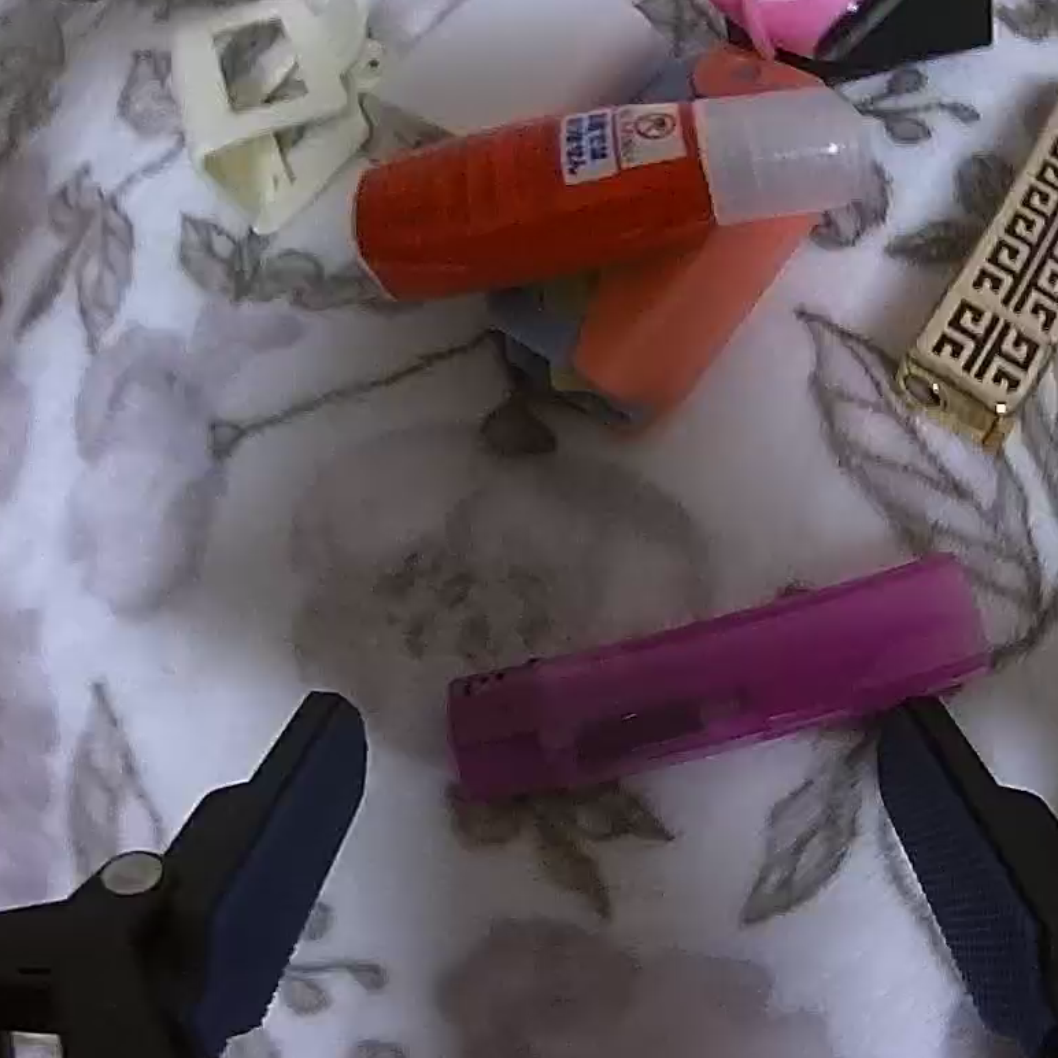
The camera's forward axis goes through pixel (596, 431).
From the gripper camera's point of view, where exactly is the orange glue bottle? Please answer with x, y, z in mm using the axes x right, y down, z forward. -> -12, -39, 113
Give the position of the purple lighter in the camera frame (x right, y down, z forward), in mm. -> 32, 25, 115
